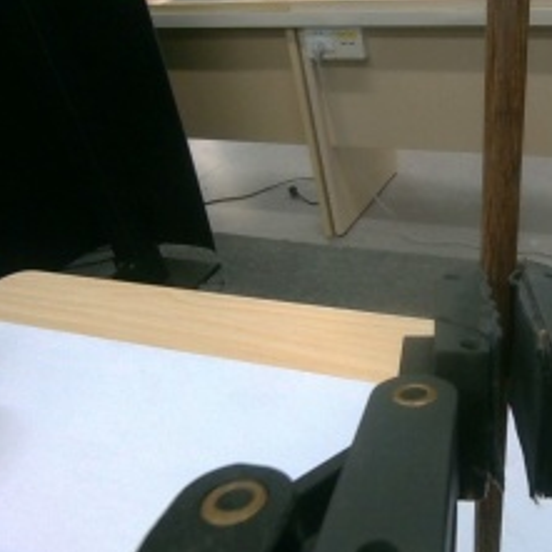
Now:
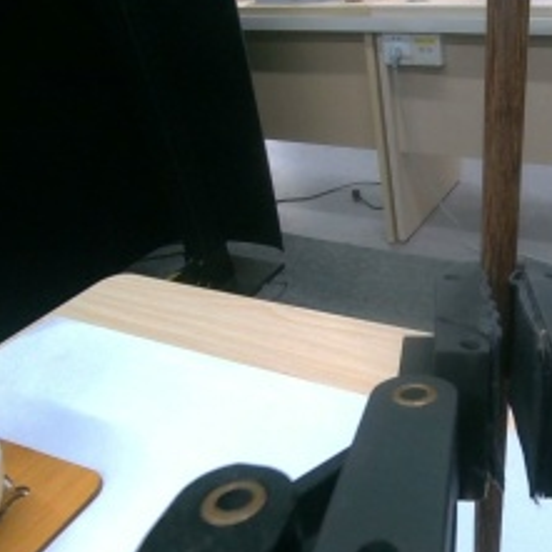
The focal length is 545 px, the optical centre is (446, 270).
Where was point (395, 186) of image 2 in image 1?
[329, 180]
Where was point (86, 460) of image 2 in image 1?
out of view
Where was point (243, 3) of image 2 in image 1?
[159, 1]
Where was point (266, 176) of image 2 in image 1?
[192, 176]
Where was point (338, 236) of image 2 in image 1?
[275, 233]
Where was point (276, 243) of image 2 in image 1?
[207, 243]
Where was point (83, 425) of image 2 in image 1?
out of view
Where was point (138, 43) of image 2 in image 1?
[45, 43]
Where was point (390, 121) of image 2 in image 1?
[318, 115]
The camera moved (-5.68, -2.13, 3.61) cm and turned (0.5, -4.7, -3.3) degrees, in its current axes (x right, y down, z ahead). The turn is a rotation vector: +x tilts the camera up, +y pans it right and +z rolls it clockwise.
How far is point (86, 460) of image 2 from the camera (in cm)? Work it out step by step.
In image 1: out of view, so can't triangulate
Depth by eye: about 33.6 cm
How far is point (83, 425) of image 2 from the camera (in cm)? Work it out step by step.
In image 1: out of view, so can't triangulate
Depth by eye: about 36.0 cm
